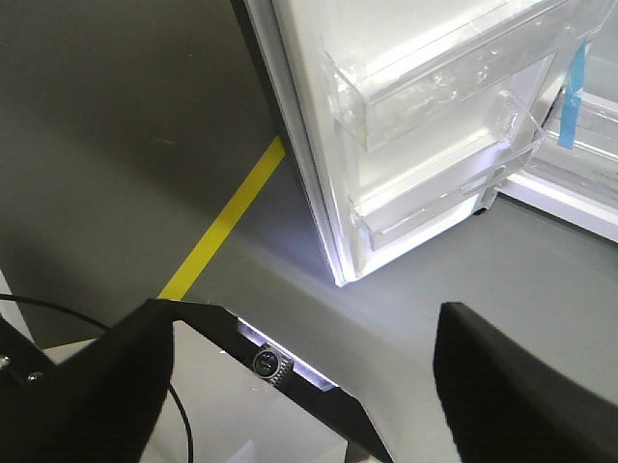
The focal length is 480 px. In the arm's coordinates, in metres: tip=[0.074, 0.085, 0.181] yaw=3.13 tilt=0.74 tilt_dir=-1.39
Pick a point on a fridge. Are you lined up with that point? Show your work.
Fridge: pixel (419, 110)
Going straight down, the gripper lands at: (377, 387)
Error right in the picture ≈ 0.061 m
Error up in the picture ≈ 0.242 m
Picture right, in the arm's axes = (cos(yaw), sin(yaw)) = (cos(3.13), sin(3.13)) = (-1.000, 0.012)
Picture up, in the arm's axes = (-sin(yaw), cos(yaw)) = (-0.012, -1.000)
Move = error right × picture right + error up × picture up = 0.061 × (-1.000, 0.012) + 0.242 × (-0.012, -1.000) = (-0.064, -0.241) m
New position = tip + move = (0.074, 0.085) + (-0.064, -0.241) = (0.010, -0.156) m
Distance to move = √((-0.064)² + (-0.241)²) = 0.249 m
Lined up (within 0.02 m)? 0.249 ≥ 0.02, so no
